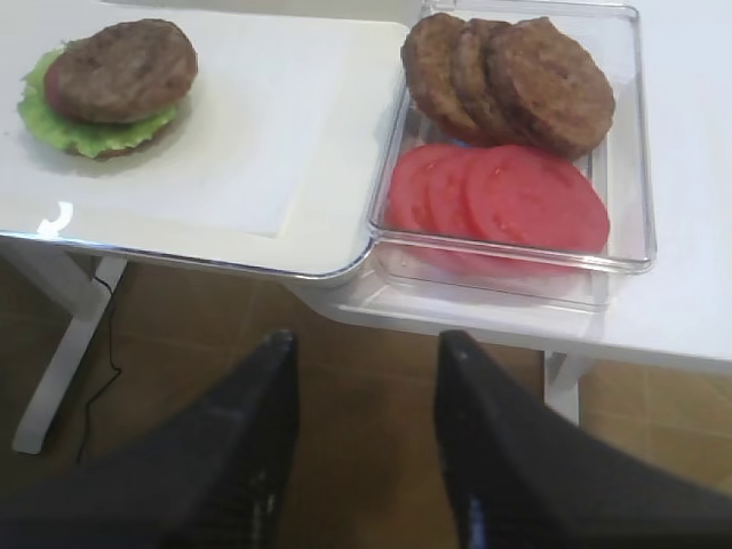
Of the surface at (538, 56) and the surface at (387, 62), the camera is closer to the surface at (538, 56).
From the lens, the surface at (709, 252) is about 308mm away.
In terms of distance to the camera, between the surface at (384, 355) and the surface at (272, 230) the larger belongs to the surface at (384, 355).
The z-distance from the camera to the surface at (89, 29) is 448mm.
